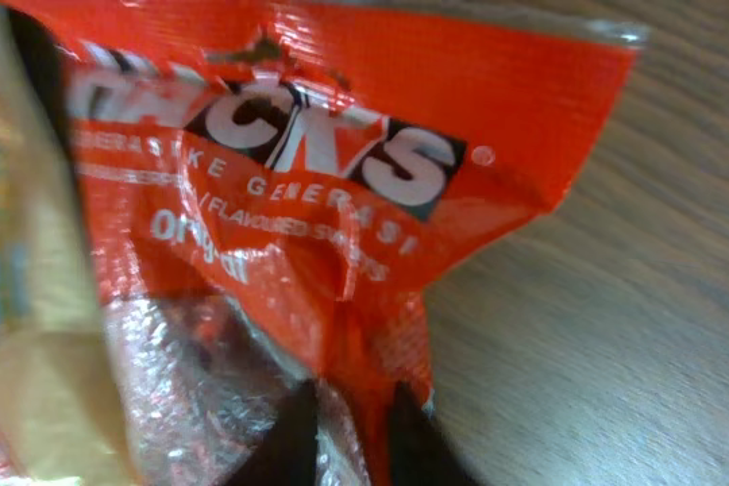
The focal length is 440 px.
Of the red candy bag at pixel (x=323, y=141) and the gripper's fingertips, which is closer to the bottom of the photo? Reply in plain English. The gripper's fingertips are nearer the bottom of the photo than the red candy bag at pixel (x=323, y=141).
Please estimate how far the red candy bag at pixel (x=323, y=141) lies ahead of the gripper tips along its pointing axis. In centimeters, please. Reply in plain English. Looking down the gripper's axis, the fingertips are behind the red candy bag at pixel (x=323, y=141) by 2.9 centimeters.
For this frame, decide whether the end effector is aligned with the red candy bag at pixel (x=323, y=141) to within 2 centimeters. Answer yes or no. no
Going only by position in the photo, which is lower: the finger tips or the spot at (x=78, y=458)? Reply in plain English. In the photo, the spot at (x=78, y=458) appears lower than the finger tips.
